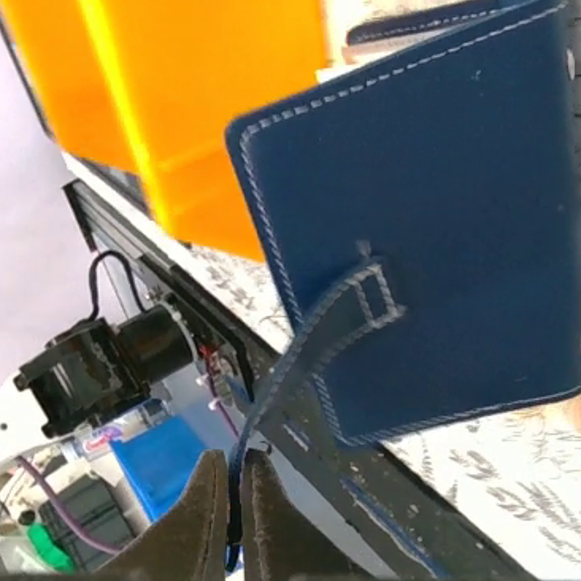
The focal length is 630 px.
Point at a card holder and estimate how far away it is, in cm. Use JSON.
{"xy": [419, 170], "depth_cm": 13.6}
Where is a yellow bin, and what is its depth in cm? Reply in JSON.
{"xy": [186, 62], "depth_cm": 18.3}
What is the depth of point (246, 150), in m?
0.135
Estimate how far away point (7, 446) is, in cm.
51.6
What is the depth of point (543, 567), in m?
0.262
